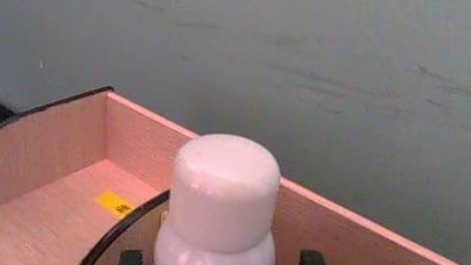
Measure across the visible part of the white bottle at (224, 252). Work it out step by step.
Physical size ~ 4.2 cm
Endpoints: (156, 248), (274, 255)
Size in pixels = sqrt((274 - 156)**2 + (255 - 248)**2) = 118 px
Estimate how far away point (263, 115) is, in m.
0.341
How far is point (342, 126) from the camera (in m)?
0.304
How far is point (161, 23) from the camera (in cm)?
37.6
